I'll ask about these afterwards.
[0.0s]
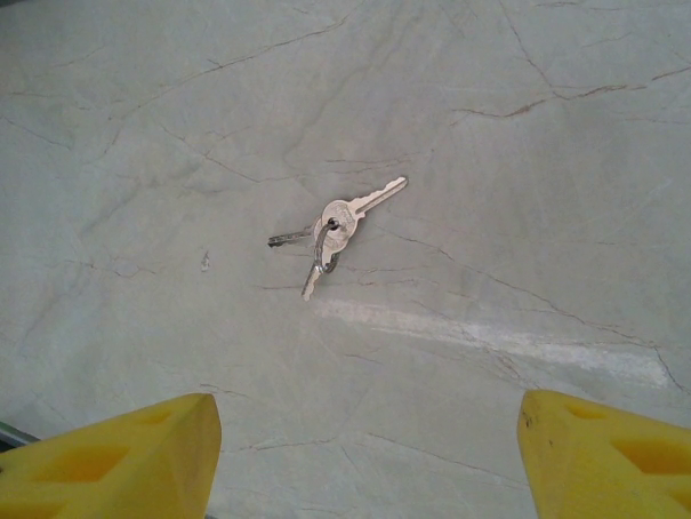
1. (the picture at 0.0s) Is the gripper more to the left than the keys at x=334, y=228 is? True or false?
false
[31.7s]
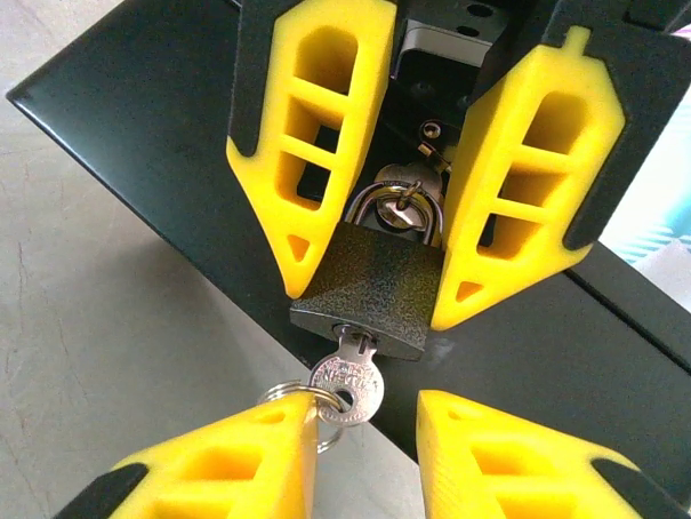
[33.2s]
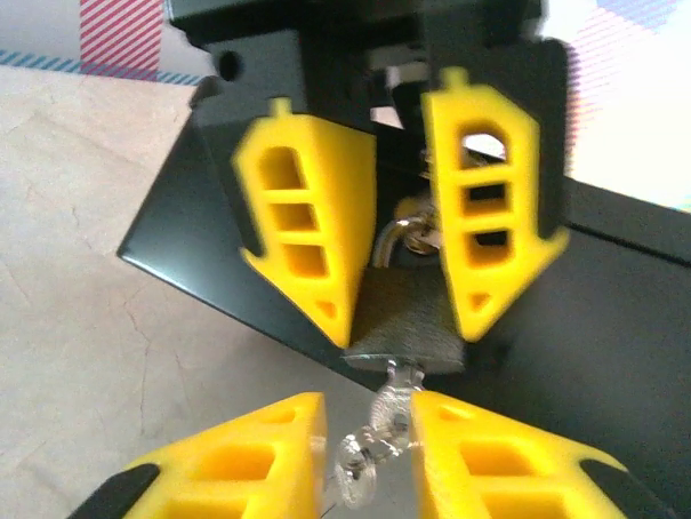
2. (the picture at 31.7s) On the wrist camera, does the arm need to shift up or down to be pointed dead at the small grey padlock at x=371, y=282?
up
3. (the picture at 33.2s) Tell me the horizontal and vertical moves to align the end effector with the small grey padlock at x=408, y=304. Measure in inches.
right 0.4 inches and up 0.3 inches
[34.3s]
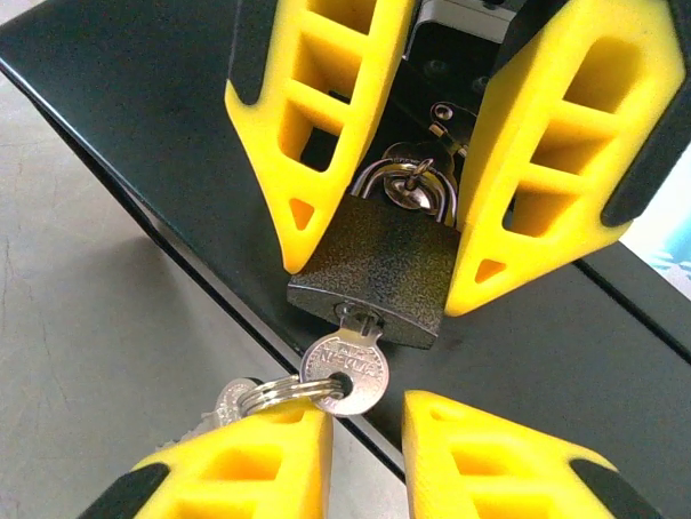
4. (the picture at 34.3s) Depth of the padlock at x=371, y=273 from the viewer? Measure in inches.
approximately 3.5 inches
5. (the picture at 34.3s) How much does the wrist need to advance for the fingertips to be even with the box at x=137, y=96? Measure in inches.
approximately 2.3 inches
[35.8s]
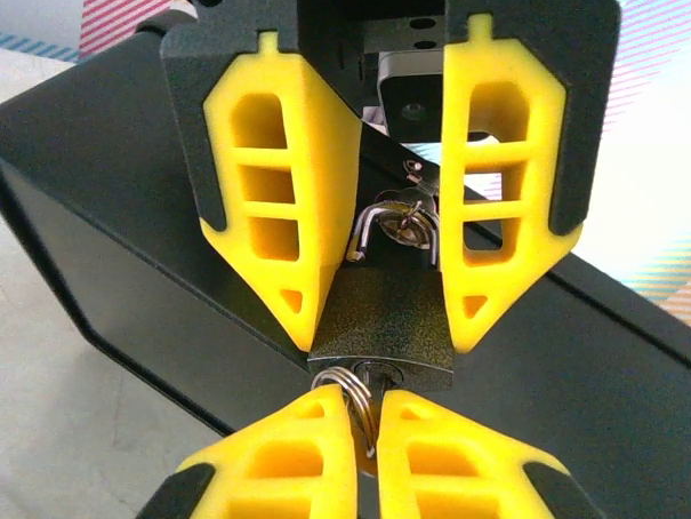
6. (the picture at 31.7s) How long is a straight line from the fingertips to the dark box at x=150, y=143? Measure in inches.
approximately 4.0 inches
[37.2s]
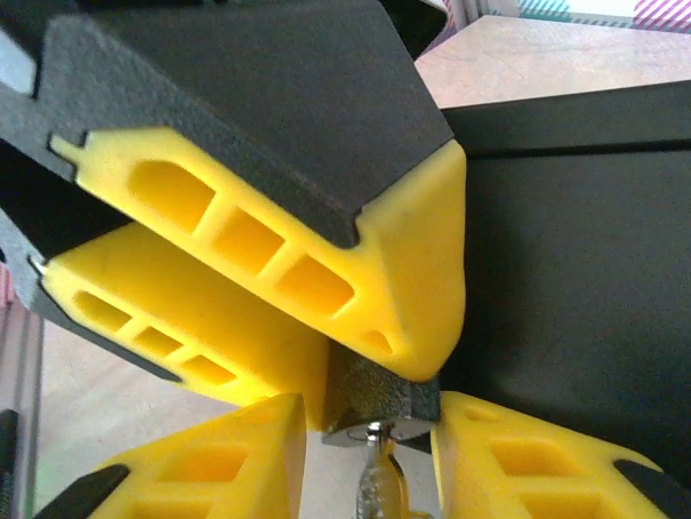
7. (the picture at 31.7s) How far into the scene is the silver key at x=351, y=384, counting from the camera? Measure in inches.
approximately 3.9 inches
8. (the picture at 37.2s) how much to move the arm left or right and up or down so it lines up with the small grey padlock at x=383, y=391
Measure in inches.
right 0.1 inches and up 0.5 inches
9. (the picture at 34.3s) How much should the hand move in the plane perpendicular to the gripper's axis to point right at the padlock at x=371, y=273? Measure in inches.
right 0.0 inches and up 1.1 inches
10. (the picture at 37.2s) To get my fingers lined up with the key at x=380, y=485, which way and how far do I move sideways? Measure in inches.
right 0.1 inches
